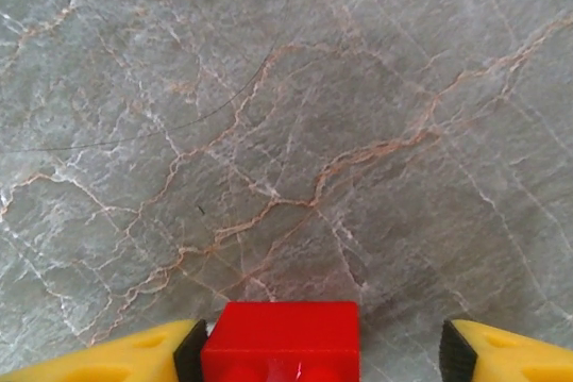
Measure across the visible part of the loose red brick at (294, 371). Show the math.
True size ≈ 3.1 cm
Endpoints: (203, 371), (358, 371)
Size in the image = 358 - 203 = 155 px
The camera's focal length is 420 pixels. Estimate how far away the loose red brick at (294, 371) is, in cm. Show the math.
Depth = focal length * true size / size in the image = 420 * 3.1 / 155 = 8.4 cm
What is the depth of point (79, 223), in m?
0.10
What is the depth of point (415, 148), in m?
0.09
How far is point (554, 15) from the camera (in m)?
0.08
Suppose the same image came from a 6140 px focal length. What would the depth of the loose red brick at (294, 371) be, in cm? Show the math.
Depth = focal length * true size / size in the image = 6140 * 3.1 / 155 = 122.8 cm
